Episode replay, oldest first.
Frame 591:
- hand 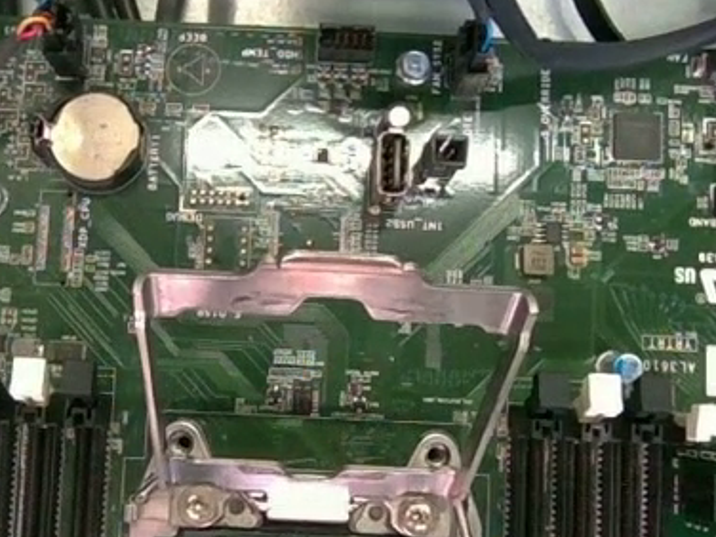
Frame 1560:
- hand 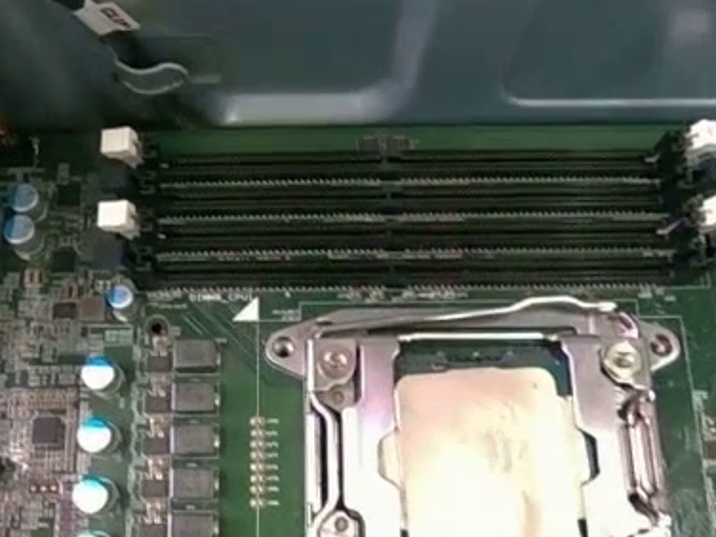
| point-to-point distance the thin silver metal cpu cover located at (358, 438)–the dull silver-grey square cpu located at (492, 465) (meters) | 0.031 |
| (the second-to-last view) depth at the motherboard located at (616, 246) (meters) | 0.179 |
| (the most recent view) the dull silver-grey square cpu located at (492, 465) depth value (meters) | 0.174 |
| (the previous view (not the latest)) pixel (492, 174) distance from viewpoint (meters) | 0.178 |
